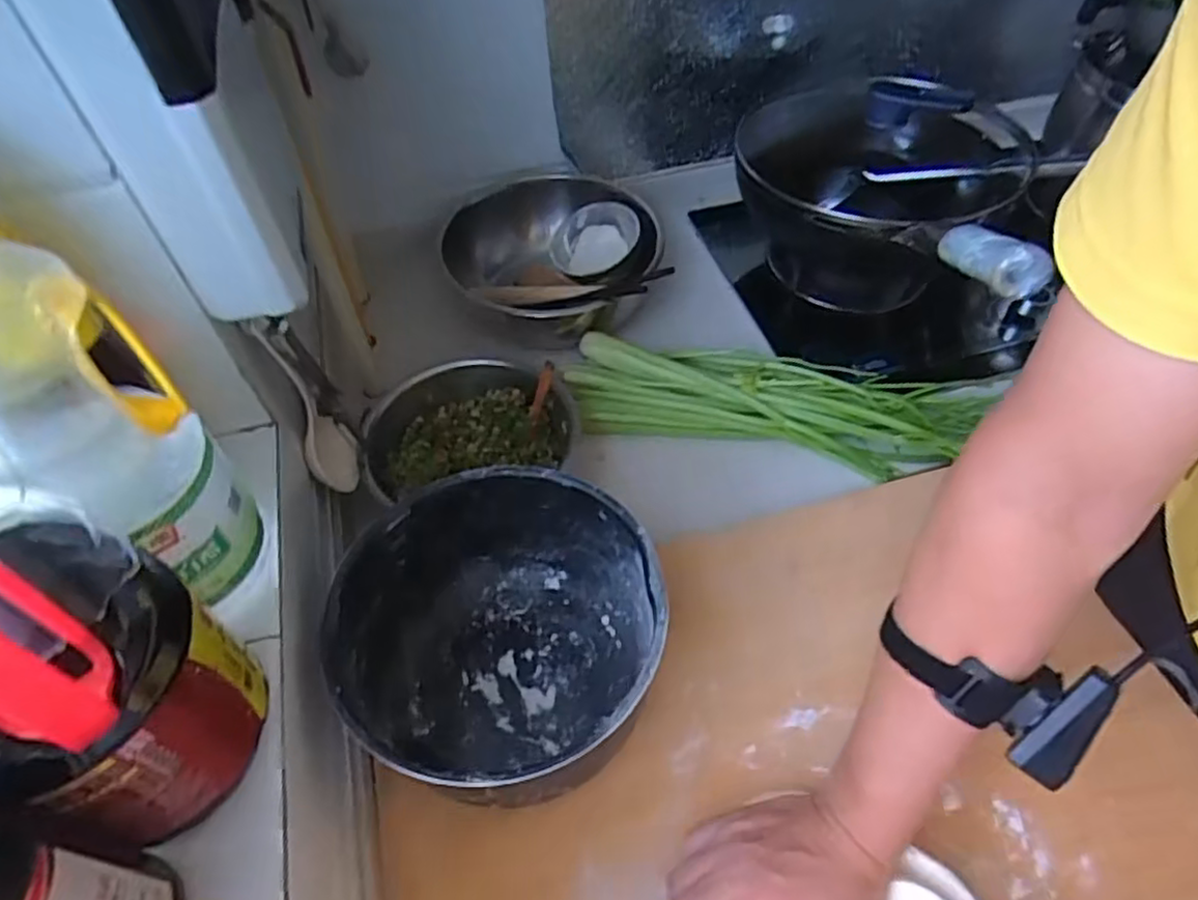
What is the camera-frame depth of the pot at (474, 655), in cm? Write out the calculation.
Opposite edges: (321, 630), (668, 630)
True size across the line of sight ≈ 27.2 cm
Apparent size = 668 − 321 = 347 px
Focal length ≈ 700 px
Distance from the camera = focal length × true size ÷ apparent size = 700 × 27.2 ÷ 347 = 54.9 cm
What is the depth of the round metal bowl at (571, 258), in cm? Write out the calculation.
Opposite edges: (443, 266), (672, 267)
True size across the line of sight ≈ 29.6 cm
Apparent size = √((672 − 443)² + (267 − 266)²) = 229 px
Distance from the camera = focal length × true size ÷ apparent size = 700 × 29.6 ÷ 229 = 90.5 cm
